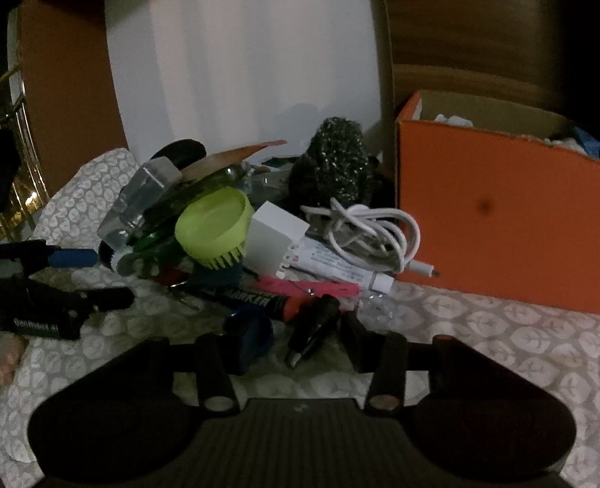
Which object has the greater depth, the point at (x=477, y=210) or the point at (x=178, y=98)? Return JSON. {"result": "point at (x=178, y=98)"}
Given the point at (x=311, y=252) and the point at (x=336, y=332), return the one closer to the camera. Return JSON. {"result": "point at (x=336, y=332)"}
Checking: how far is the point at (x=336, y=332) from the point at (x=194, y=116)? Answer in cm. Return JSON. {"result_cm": 39.8}
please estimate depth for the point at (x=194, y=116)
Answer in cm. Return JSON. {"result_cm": 38.3}
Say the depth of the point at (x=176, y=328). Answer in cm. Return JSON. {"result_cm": 17.4}
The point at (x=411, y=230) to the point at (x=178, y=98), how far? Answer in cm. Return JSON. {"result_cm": 41.5}
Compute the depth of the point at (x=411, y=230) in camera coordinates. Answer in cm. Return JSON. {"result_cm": 15.5}
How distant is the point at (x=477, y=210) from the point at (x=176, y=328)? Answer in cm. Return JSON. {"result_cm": 20.0}
